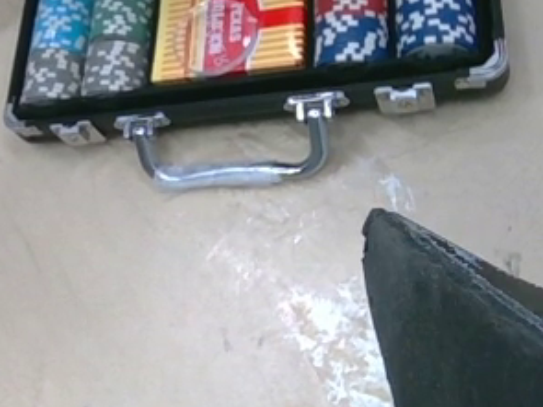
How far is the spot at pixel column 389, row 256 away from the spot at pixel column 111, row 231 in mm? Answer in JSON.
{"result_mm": 361}
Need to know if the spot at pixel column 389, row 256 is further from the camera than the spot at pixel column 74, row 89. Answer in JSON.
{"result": false}
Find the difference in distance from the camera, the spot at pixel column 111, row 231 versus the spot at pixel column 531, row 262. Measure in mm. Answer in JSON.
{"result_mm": 70}
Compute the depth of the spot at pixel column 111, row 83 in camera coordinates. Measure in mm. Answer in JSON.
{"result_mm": 463}
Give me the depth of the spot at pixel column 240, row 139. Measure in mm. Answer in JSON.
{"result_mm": 477}
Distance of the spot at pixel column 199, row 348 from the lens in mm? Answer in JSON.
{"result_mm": 441}
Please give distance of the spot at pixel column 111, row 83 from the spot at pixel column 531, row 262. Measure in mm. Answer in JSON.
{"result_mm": 243}
